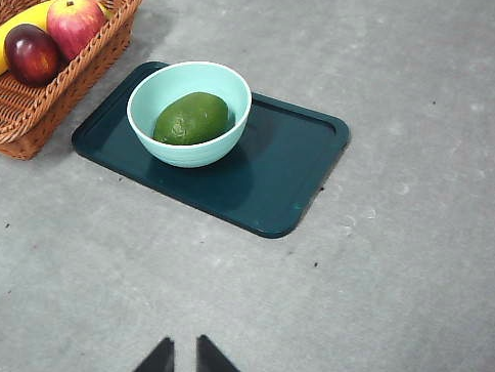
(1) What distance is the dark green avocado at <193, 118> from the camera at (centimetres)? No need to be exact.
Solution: 44 cm.
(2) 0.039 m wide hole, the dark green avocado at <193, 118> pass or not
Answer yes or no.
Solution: No.
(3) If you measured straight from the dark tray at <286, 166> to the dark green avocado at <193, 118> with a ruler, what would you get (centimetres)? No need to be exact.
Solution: 10 cm.
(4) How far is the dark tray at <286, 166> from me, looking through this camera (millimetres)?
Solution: 461 mm.
